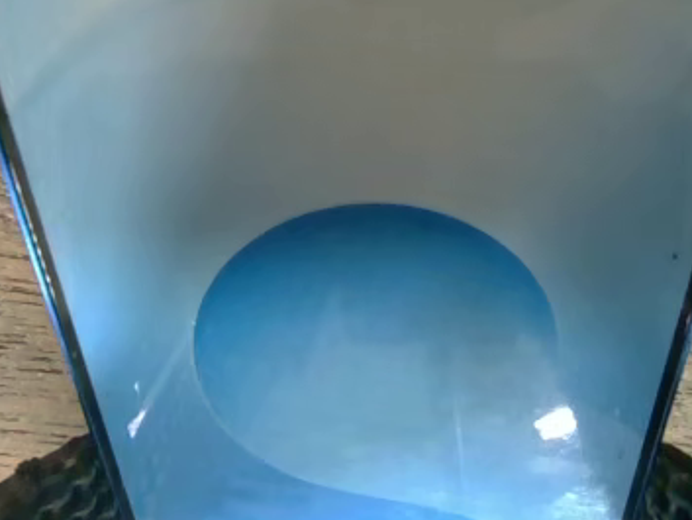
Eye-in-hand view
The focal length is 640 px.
left/right + up/down from the tool axis to the phone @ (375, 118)
I need it in cm. Tell me briefly.
=> Roughly 0.1 cm to the left and 5.6 cm up.
